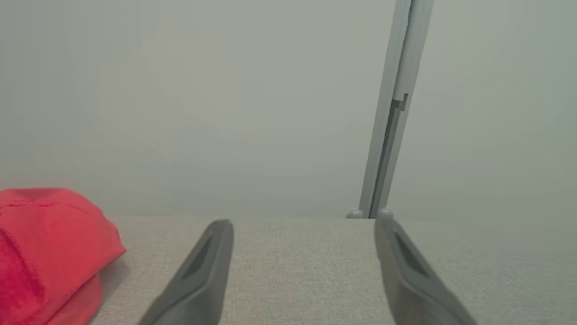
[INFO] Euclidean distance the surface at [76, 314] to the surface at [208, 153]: 0.458 metres
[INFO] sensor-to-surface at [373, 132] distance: 0.716 metres
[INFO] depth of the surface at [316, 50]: 0.654 metres
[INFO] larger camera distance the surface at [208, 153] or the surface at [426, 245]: The surface at [208, 153]
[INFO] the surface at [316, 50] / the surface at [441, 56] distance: 0.248 metres
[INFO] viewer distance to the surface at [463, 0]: 0.662 metres
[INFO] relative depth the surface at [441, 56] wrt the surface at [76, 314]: 0.445 metres
